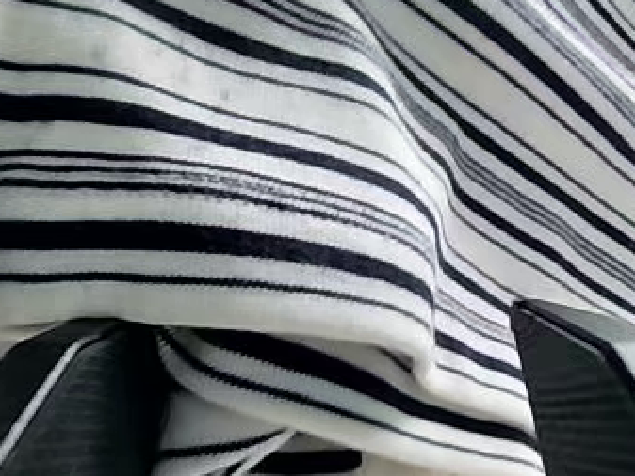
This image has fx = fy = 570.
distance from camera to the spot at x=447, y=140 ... 12.6 cm
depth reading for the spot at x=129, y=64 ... 8.6 cm
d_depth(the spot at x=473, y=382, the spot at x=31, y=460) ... 4.1 cm
